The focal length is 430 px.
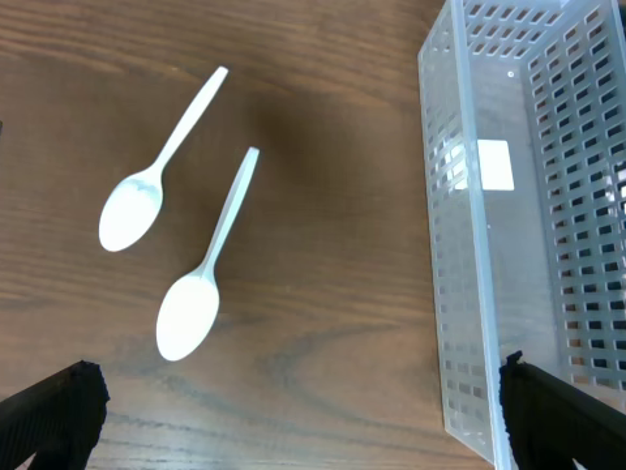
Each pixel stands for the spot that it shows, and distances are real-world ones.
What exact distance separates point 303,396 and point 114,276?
15.9 centimetres

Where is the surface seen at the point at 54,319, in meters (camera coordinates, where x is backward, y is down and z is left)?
(-0.281, 0.057, 0.176)

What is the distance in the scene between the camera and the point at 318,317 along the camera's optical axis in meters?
0.32

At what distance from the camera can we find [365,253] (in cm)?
33.2

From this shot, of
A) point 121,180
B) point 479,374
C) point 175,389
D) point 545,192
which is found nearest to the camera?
point 479,374

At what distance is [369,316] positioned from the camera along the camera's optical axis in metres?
0.32

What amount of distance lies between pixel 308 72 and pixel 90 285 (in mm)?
239

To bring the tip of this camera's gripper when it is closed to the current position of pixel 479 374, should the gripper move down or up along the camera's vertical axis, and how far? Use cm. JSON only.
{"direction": "down", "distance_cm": 5.1}

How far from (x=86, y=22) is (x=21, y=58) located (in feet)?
0.19

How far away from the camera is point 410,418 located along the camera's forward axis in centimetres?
31.2

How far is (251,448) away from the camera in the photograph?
287 mm

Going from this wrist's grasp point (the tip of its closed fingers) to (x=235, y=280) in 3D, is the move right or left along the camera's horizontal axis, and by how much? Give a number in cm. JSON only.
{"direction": "left", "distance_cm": 5.3}

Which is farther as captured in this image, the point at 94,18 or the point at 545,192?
the point at 545,192

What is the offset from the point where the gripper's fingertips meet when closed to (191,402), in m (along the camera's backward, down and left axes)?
(-0.191, 0.081, 0.080)

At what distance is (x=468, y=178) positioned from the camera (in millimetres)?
266

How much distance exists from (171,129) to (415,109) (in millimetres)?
205

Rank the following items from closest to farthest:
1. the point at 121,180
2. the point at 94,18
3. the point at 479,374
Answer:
1. the point at 479,374
2. the point at 121,180
3. the point at 94,18

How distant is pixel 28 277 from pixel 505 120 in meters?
0.40

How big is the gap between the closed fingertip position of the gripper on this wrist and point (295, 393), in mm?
220

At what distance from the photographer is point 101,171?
0.31 meters

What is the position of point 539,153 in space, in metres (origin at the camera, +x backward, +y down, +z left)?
(-0.373, -0.071, -0.197)

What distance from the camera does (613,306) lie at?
1.001ft

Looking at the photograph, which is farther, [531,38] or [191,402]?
[531,38]

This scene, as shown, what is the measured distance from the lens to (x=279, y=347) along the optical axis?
30.5cm

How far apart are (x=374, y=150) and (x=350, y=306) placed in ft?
0.42

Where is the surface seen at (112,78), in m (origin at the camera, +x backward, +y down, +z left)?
(-0.325, -0.122, 0.157)
